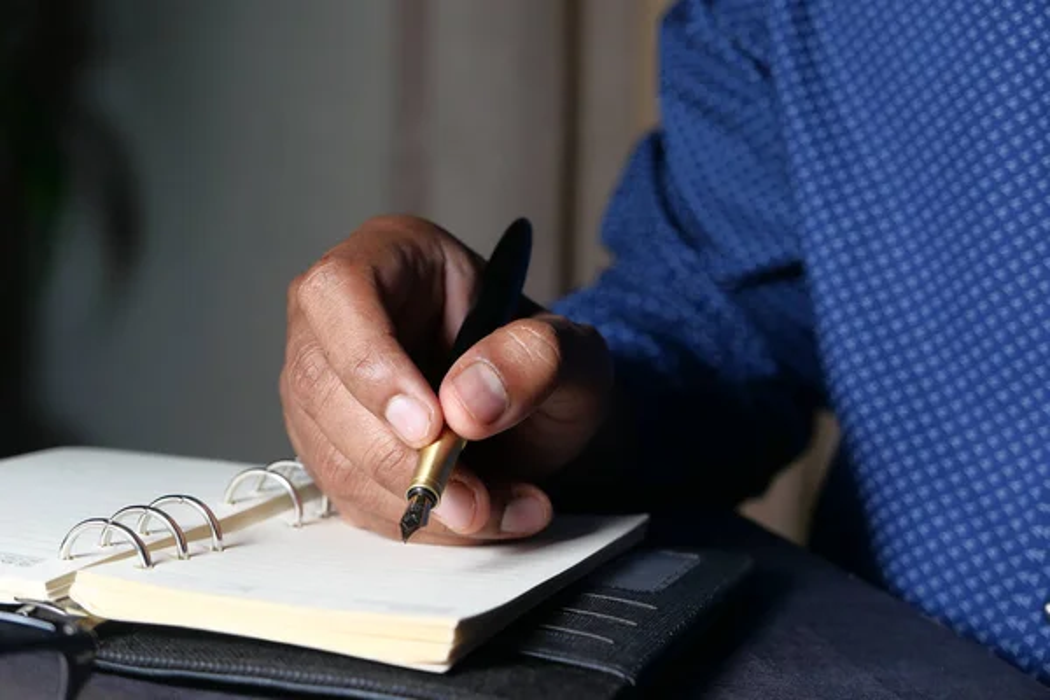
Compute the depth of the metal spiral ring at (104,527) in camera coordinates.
The depth is 49.6 cm.
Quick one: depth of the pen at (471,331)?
56.2 cm, roughly.
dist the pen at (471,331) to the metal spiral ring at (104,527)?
Roughly 13.2 cm.
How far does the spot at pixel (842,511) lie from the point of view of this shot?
I'd estimate 67.2 cm.
